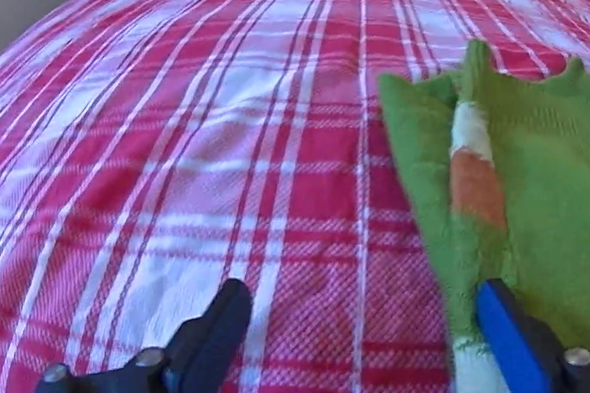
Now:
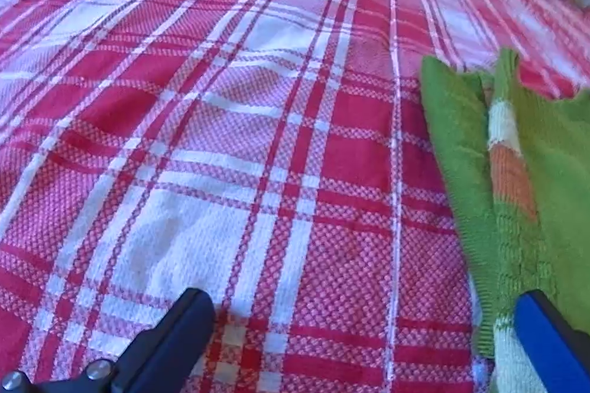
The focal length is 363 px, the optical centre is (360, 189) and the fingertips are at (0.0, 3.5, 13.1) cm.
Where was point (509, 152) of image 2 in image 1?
[470, 158]
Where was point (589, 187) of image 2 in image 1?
[576, 170]
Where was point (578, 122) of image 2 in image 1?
[570, 97]
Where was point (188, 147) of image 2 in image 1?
[169, 212]
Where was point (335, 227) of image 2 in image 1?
[301, 264]
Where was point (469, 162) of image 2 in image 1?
[429, 178]
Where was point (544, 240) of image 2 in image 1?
[510, 249]
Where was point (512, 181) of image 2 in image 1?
[473, 189]
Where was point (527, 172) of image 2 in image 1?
[495, 174]
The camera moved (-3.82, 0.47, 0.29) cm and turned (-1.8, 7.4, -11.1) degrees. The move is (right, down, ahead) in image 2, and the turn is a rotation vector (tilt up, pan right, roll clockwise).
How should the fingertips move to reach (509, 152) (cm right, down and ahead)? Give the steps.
In image 1: (470, 158)
Lens distortion: small
With the camera's turn undone = (470, 158) rotated by (1.8, -7.4, 11.1) degrees = (426, 164)
Parallax in x = 426 - 509 = -83 px
Pixels from centre = 426 - 360 = 66 px
Depth = (focal length × move right - pixels from centre × move ahead) / parallax = (363 × (-3.82) - 66 × 0.29) / (-83) = (-1386.66 - 19.14) / (-83) = -1405.8 / (-83) = 16.9 cm
Right of the camera ≈ 7.4 cm
Down from the camera ≈ -1.8 cm
From the fingertips = (right, down, depth) - fingertips = (7.4, -1.8, 16.9) - (0.0, 3.5, 13.1) = (7.4, -5.3, 3.8) cm
Would the fingertips close on that exact spot? no
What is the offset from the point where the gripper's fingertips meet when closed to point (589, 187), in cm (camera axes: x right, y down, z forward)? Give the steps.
In image 1: (576, 170)
Lens distortion: too large to triangulate
Estimated depth ≈ 17.5 cm
Right of the camera ≈ 12.9 cm
Down from the camera ≈ -0.1 cm
From the fingertips = (right, down, depth) - fingertips = (12.9, -0.1, 17.5) - (0.0, 3.5, 13.1) = (12.9, -3.6, 4.4) cm
Would the fingertips close on that exact spot? no
